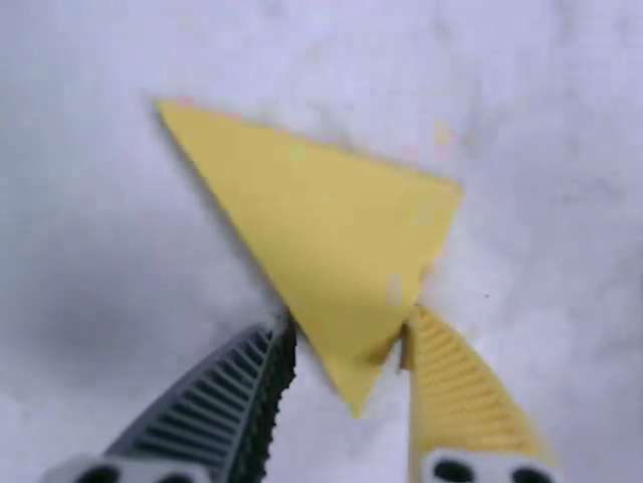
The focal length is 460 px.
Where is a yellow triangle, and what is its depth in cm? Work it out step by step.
Position in the image: (345, 228)
Opposite edges: (257, 259), (398, 168)
Apparent size = sqrt((398 - 257)^2 + (259 - 168)^2) = 168 px
Physical size ≈ 4.4 cm
Depth = focal length * physical size / apparent size = 460 * 4.4 / 168 = 12.0 cm
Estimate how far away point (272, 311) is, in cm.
13.3
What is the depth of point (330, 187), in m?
0.116
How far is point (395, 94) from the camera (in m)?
0.109
